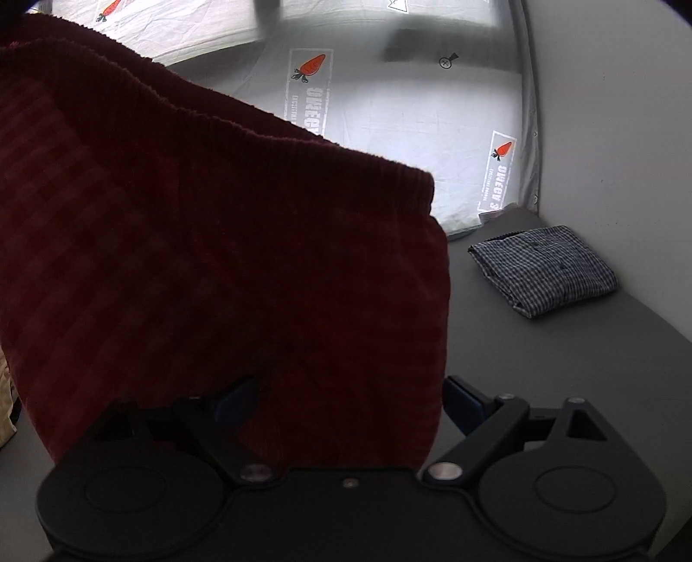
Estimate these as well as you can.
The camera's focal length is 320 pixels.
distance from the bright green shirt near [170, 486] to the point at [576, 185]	Not in this picture
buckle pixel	No buckle in this image
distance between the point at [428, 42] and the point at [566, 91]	0.325 meters
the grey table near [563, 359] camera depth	0.404 meters
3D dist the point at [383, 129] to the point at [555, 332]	0.507 meters
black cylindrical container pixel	No black cylindrical container in view
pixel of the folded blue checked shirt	[544, 267]
